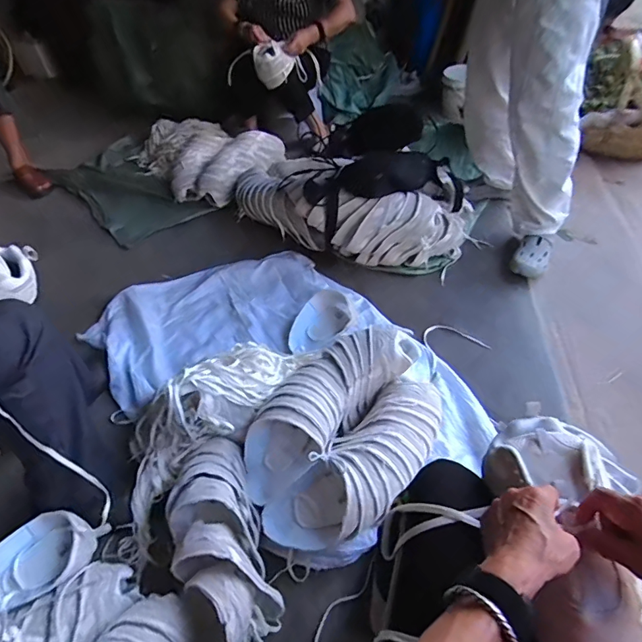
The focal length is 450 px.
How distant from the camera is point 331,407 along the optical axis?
98.2 centimetres

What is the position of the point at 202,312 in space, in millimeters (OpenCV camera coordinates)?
(-378, -28, 1448)

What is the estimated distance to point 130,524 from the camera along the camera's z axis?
0.994 metres

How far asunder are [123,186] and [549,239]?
1635 millimetres

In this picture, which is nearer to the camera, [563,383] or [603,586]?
[603,586]

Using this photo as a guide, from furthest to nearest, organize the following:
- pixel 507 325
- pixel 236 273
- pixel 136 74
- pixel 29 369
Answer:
1. pixel 136 74
2. pixel 236 273
3. pixel 507 325
4. pixel 29 369

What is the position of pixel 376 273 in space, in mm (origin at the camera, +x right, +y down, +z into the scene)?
(183, -157, 1486)

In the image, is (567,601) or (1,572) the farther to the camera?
(1,572)

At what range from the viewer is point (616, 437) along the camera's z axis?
105.2cm

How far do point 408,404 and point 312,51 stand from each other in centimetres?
145.6

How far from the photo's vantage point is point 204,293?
59.00 inches

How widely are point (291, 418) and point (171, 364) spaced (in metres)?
0.545

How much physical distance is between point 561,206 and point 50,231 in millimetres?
1897

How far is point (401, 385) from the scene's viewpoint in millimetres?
1016

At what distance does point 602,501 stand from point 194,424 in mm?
789

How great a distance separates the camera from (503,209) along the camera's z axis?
5.088ft

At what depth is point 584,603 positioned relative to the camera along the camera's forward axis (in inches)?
16.55

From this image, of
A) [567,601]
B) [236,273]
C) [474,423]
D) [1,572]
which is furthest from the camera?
[236,273]

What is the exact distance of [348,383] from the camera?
100.5 centimetres

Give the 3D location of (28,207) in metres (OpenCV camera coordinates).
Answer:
(-1.343, -0.519, 2.083)

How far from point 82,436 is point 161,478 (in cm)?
19.4

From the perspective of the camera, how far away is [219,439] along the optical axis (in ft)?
3.346
